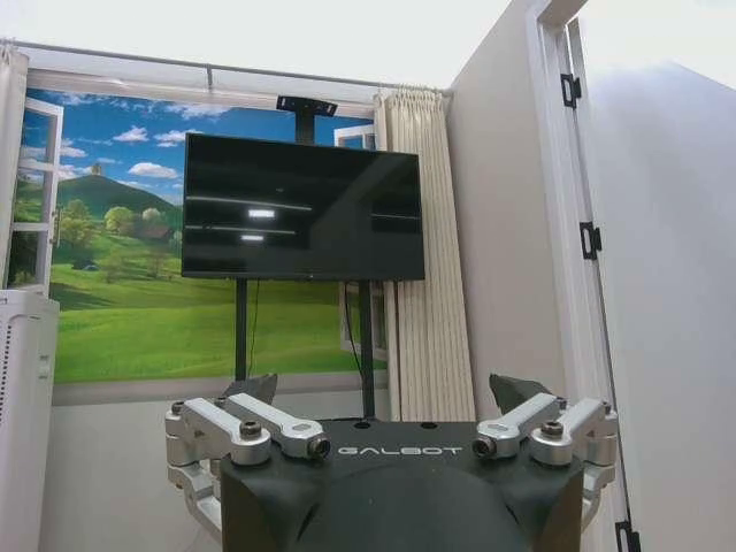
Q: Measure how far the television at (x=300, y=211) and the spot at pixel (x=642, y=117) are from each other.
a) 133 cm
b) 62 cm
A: a
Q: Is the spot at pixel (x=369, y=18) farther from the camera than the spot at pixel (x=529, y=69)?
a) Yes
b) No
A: a
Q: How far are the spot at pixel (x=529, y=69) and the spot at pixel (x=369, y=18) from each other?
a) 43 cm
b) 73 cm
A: b
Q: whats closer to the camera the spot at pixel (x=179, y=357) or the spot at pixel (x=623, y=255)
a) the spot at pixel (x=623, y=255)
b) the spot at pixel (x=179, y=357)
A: a
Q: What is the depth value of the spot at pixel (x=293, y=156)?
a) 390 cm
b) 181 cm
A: b
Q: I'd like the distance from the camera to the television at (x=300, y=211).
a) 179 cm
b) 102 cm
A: a
